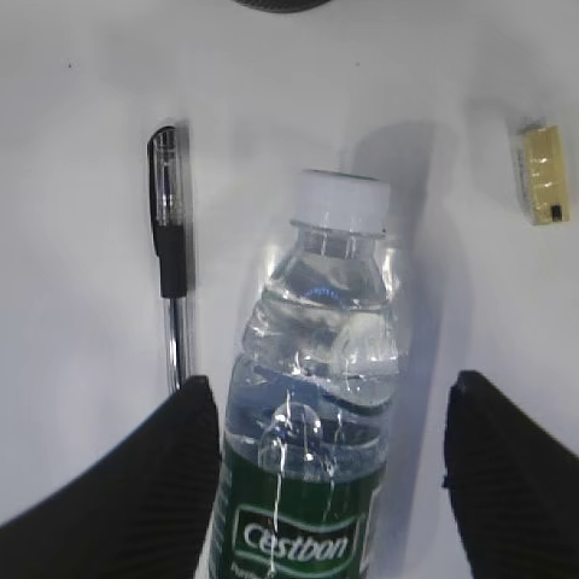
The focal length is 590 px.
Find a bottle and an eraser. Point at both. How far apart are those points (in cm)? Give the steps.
Bottle: pixel (313, 422), depth ≈ 19.3 cm
Eraser: pixel (544, 175), depth ≈ 19.6 cm
Gap in the image plane ≈ 11.1 cm
Depth gap = 19.6 - 19.3 = 0.3 cm
Straight-line distance = sqrt(gap in the image plane^2 + depth gap^2) = sqrt(11.1^2 + 0.3^2) = 11.1 cm
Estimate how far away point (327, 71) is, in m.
0.226
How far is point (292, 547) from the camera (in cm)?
19.5
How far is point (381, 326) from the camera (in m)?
0.211
